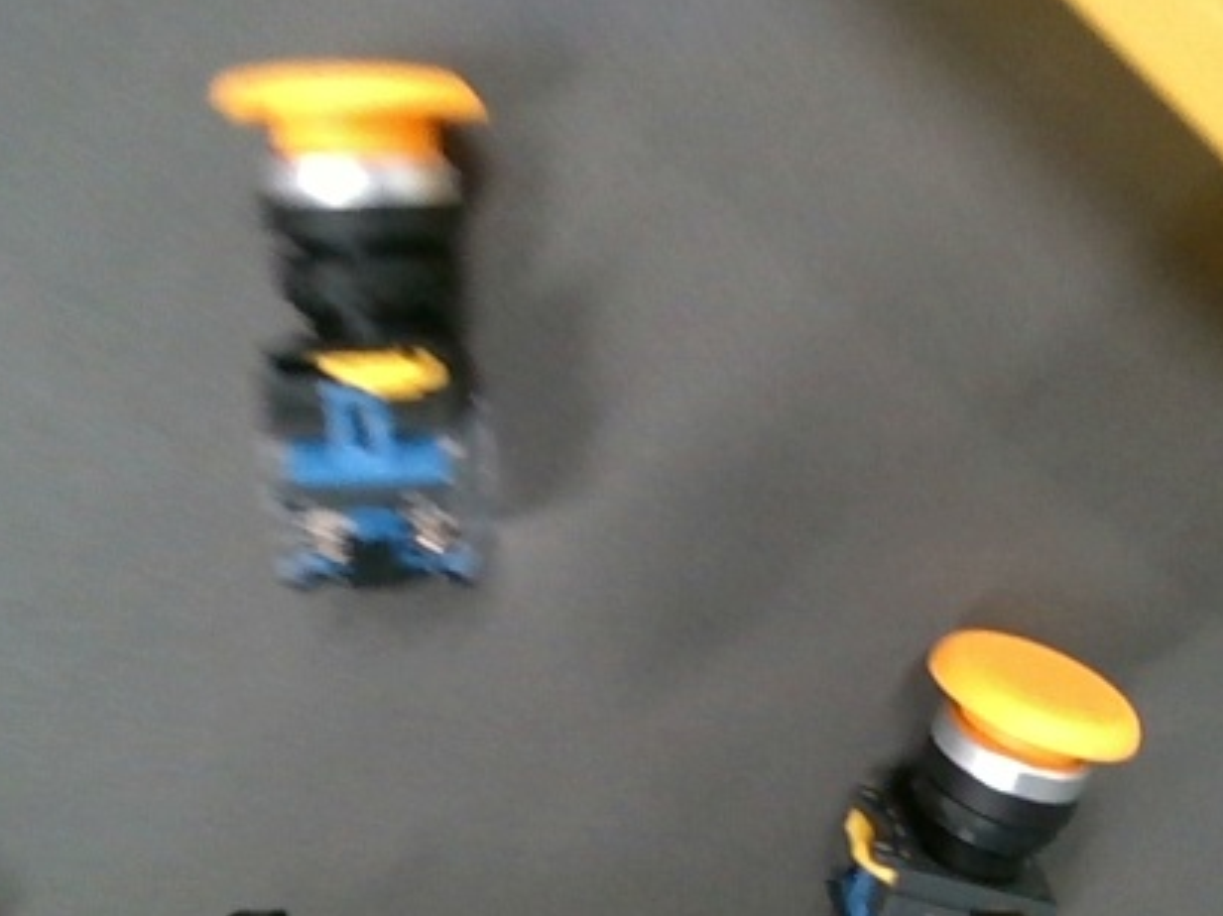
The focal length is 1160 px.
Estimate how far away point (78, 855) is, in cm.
22.9
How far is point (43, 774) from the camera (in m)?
0.224
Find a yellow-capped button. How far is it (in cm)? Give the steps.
Position in the image: (1042, 706)
Edge pixels: (930, 658), (1138, 747)
Size in pixels = √((1138 − 930)² + (747 − 658)²) = 226 px
Physical size ≈ 3.8 cm
Depth = focal length × physical size / size in pixels = 1160 × 3.8 / 226 = 19.5 cm
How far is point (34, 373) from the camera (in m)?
0.203
